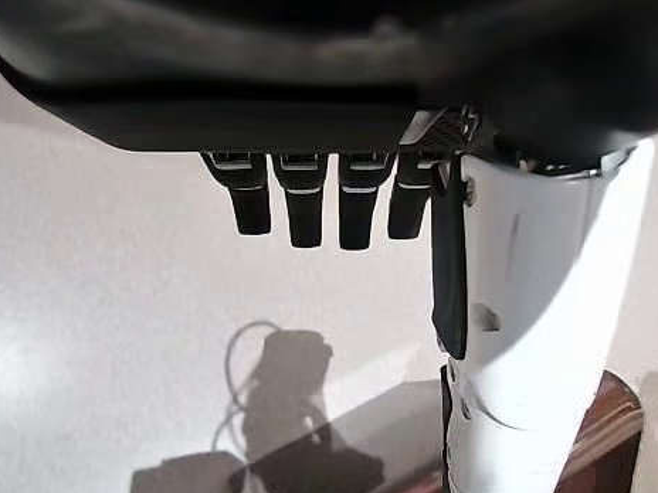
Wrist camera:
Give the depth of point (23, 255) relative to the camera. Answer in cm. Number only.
61.4
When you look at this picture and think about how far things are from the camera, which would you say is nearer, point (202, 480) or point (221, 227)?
point (202, 480)
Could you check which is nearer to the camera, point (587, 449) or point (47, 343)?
point (587, 449)
